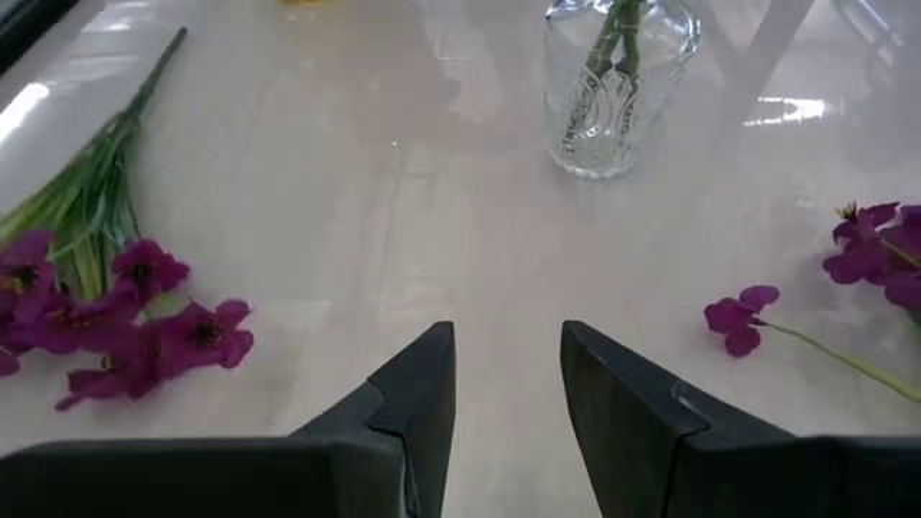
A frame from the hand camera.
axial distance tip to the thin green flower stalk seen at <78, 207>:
135 millimetres
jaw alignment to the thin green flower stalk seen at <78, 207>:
210 millimetres left and 1 millimetre up
